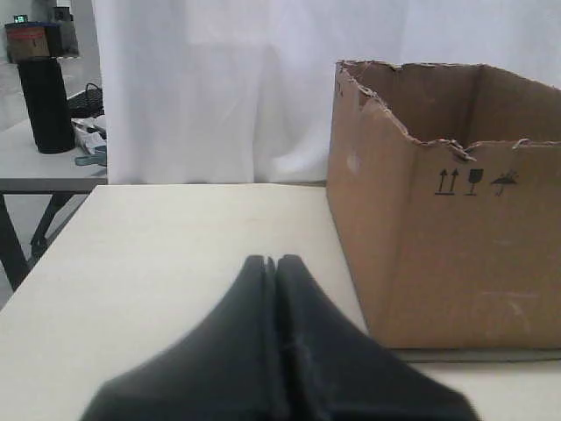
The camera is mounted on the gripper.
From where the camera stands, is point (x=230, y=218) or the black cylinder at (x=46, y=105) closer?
Point (x=230, y=218)
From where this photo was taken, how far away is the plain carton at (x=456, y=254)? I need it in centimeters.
32.0 centimeters
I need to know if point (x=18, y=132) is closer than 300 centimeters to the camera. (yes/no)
Yes
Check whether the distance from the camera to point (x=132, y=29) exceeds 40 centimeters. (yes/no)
Yes
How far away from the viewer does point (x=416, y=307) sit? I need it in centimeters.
34.7 centimeters
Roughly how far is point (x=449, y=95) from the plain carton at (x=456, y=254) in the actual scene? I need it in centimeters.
31.7 centimeters
